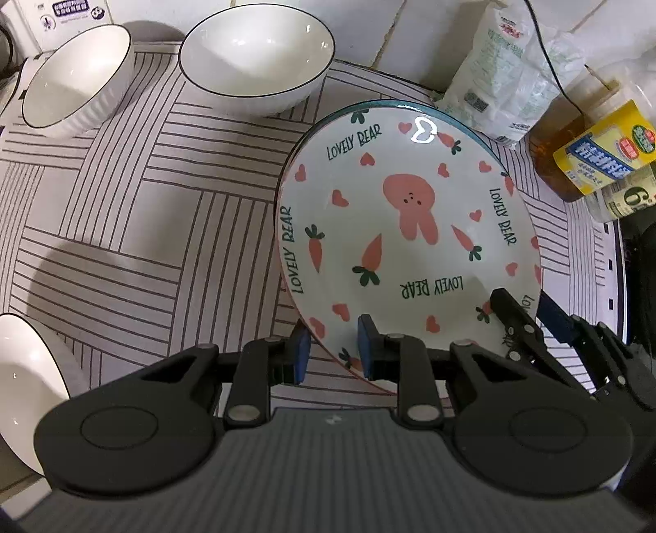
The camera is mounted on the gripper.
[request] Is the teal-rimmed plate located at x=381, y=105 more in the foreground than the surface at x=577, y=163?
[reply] yes
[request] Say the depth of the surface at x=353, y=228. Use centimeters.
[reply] 18.8
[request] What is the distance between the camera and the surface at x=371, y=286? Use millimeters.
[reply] 181
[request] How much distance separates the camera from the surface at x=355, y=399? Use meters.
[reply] 0.200
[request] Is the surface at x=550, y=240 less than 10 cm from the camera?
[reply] no
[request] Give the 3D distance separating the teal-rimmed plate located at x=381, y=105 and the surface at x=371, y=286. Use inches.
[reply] 4.7
